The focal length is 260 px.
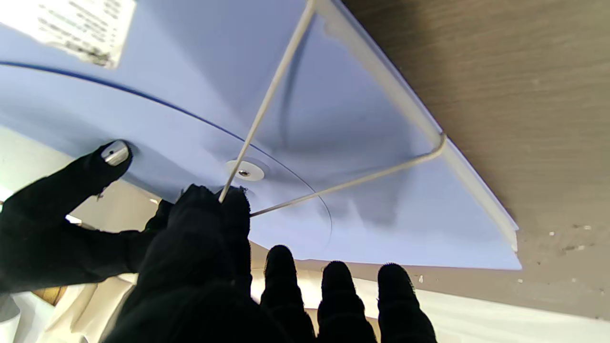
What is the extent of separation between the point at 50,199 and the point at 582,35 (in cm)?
26.6

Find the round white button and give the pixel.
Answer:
[244, 170]

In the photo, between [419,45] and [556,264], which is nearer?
[419,45]

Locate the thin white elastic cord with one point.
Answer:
(268,98)

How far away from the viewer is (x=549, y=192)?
141mm

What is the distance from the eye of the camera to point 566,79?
0.088 meters

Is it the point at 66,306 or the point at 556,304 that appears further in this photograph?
the point at 66,306

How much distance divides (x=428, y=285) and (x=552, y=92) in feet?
1.215

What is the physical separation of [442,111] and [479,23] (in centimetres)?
3.6

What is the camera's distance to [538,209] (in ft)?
0.518

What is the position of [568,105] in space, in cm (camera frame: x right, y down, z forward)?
(10.3, -2.7, 9.6)

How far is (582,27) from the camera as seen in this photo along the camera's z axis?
2.93 inches

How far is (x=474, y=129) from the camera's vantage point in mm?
117

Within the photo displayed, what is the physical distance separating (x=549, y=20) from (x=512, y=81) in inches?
0.89

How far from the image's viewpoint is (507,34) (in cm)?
8.2

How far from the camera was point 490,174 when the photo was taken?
0.465 feet

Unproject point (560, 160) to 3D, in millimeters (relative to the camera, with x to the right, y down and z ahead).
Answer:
(125, -7, 120)

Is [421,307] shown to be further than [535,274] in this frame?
Yes

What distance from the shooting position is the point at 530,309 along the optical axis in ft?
1.178
